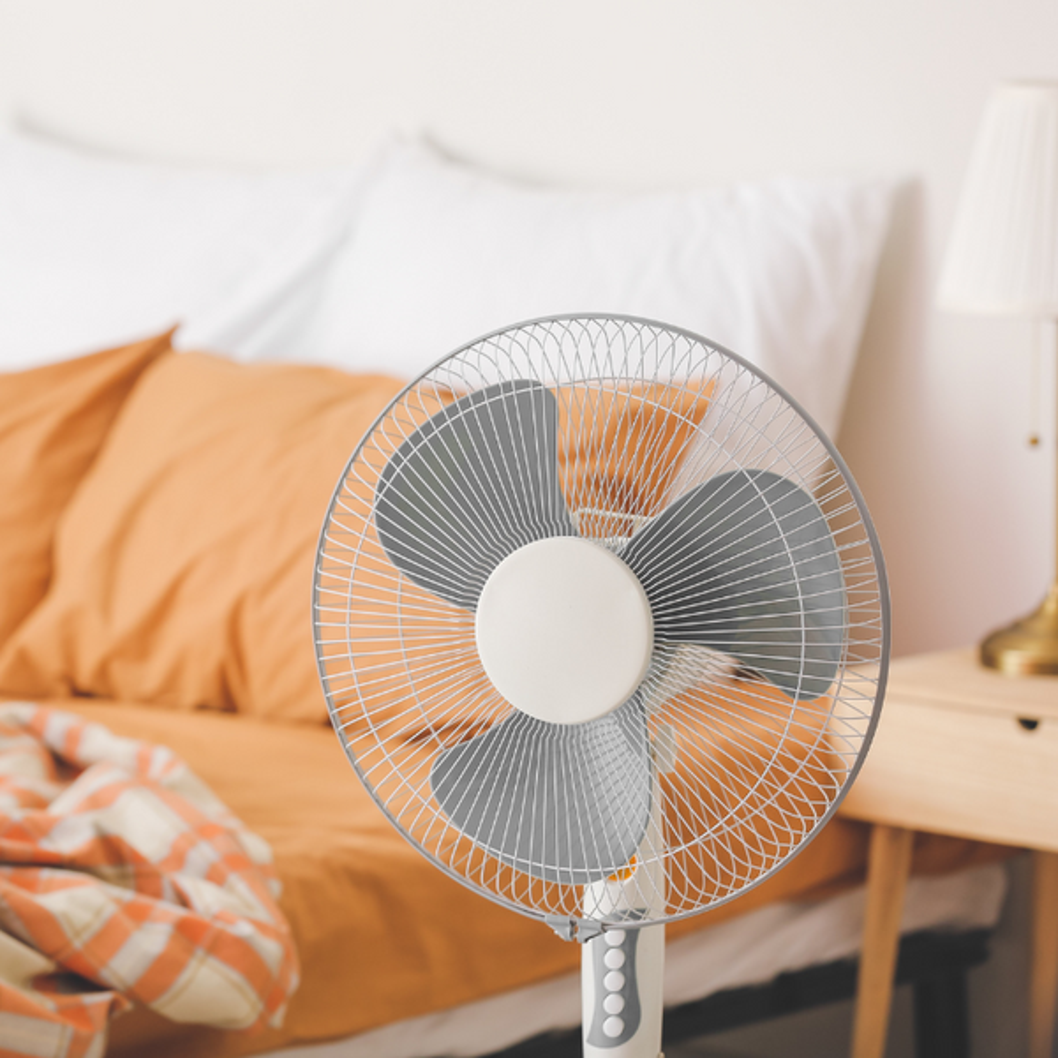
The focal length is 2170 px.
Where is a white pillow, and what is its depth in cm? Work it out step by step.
Pixel: (605, 260)
Edge pixels: (335, 260), (870, 275)
Apparent span = √((870 - 335)² + (275 - 260)²) = 535 px
Actual span ≈ 61.8 cm
Distance = focal length × actual span / apparent span = 2170 × 61.8 / 535 = 250.7 cm
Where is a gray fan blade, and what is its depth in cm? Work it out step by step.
Pixel: (748, 579)
Edge pixels: (670, 506), (838, 665)
Apparent span = √((838 - 670)² + (665 - 506)²) = 231 px
Actual span ≈ 15.1 cm
Distance = focal length × actual span / apparent span = 2170 × 15.1 / 231 = 141.8 cm
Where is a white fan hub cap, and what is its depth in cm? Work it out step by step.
Pixel: (565, 630)
Edge pixels: (538, 540), (591, 718)
Apparent span = √((591 - 538)² + (718 - 540)²) = 186 px
Actual span ≈ 12.1 cm
Distance = focal length × actual span / apparent span = 2170 × 12.1 / 186 = 141.2 cm
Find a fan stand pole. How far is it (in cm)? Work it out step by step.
Pixel: (626, 956)
Edge pixels: (616, 1055), (655, 773)
Apparent span = √((655 - 616)² + (1055 - 773)²) = 285 px
Actual span ≈ 19.9 cm
Distance = focal length × actual span / apparent span = 2170 × 19.9 / 285 = 151.5 cm
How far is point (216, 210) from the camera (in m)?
3.007
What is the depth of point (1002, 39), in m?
2.395
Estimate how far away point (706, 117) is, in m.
2.656
